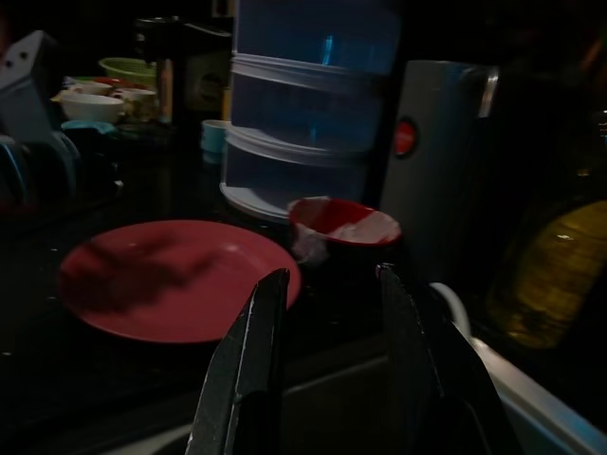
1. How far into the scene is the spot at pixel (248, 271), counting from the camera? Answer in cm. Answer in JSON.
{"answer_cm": 41.3}
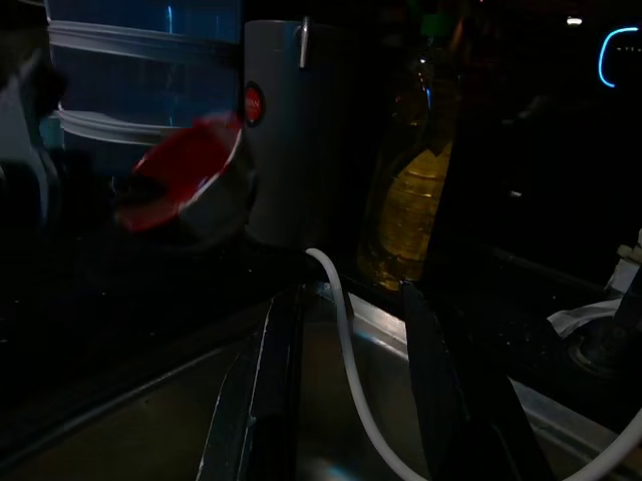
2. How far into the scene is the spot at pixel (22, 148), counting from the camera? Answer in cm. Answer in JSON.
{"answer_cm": 23.9}
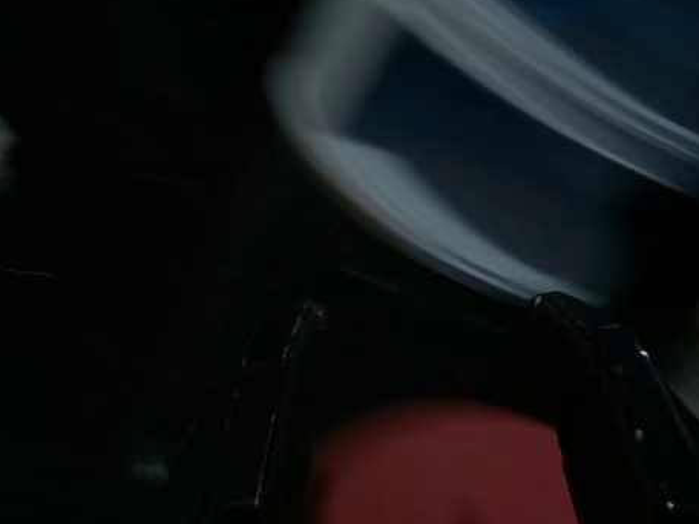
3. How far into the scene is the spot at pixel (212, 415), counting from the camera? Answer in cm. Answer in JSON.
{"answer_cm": 7.6}
